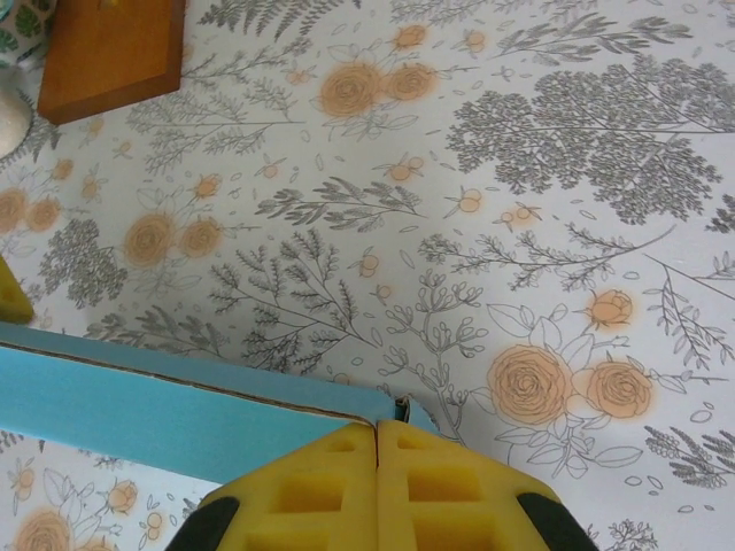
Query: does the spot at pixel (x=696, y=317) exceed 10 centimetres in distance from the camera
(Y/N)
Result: Y
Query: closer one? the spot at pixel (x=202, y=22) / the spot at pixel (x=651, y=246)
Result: the spot at pixel (x=651, y=246)
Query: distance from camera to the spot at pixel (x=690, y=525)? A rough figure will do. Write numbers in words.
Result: nineteen centimetres
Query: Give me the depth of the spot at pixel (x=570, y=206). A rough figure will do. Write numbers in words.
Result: twenty-four centimetres
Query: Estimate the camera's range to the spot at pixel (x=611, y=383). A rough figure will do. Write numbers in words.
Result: twenty-one centimetres
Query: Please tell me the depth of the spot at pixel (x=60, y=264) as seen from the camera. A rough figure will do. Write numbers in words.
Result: thirty-two centimetres
